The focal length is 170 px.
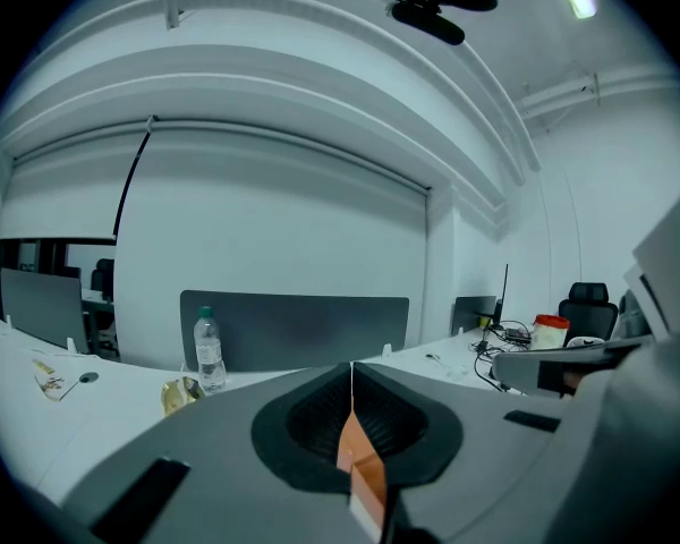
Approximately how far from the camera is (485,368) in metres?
0.485

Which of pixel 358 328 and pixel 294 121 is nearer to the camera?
pixel 358 328

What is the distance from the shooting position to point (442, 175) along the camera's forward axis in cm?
98.6

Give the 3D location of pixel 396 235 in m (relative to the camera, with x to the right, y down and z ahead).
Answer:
(0.358, -0.238, 1.055)

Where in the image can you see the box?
[364, 462]

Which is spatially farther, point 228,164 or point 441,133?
point 441,133

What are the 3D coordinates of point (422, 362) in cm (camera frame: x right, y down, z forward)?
(34.3, 38.0, 62.5)

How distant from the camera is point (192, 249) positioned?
0.616 meters

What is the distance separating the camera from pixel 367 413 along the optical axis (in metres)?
0.081

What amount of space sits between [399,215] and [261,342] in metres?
1.050

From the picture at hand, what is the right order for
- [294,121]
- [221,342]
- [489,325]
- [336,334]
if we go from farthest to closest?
[489,325]
[294,121]
[336,334]
[221,342]

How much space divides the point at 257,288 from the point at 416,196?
1.202 metres

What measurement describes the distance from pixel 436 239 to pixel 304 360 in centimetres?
112.3

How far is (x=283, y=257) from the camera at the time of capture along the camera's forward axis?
2.547 ft

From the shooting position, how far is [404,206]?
109.5cm

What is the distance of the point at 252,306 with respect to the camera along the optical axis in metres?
0.468

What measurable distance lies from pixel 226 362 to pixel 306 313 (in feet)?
0.972

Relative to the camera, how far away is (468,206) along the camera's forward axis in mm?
1154
